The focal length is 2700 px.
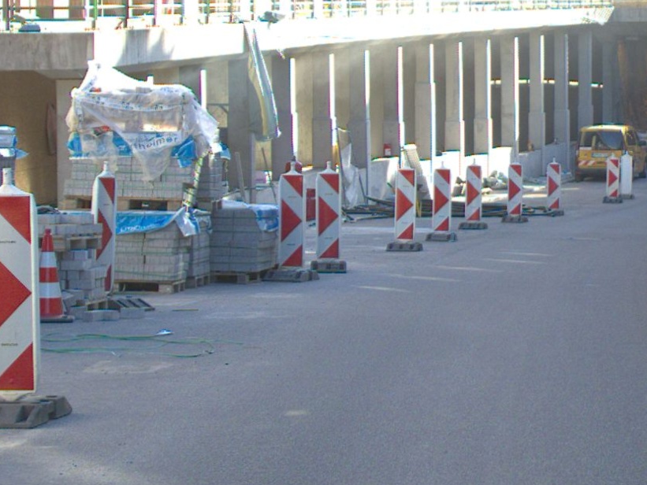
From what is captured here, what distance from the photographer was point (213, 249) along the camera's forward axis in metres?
27.7

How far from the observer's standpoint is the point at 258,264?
28.9m

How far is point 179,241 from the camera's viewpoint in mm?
26633

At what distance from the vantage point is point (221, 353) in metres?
19.2

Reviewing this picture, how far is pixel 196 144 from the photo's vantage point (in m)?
27.2

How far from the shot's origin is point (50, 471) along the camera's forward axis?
12.1 metres

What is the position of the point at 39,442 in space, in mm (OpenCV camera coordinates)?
(-1427, 997, 13683)

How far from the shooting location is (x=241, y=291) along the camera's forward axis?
27048 millimetres

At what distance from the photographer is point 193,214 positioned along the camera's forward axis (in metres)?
26.6

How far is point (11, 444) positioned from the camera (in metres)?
13.2
